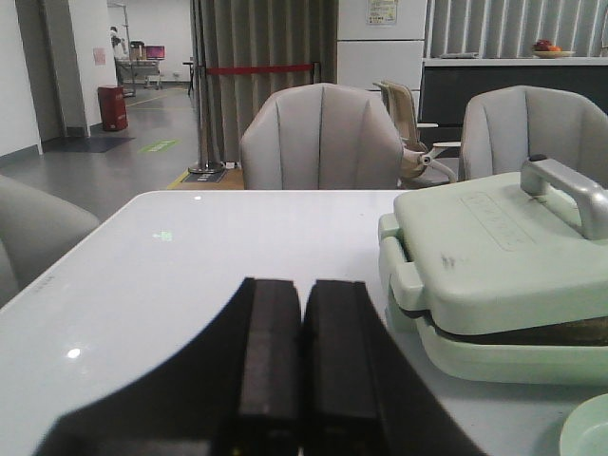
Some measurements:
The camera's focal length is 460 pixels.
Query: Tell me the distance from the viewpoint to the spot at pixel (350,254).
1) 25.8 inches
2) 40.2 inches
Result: 1
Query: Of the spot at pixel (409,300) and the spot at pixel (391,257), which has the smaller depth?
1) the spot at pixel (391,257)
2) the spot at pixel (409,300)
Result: 2
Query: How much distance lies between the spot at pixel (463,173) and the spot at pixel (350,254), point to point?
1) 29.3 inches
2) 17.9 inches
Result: 1
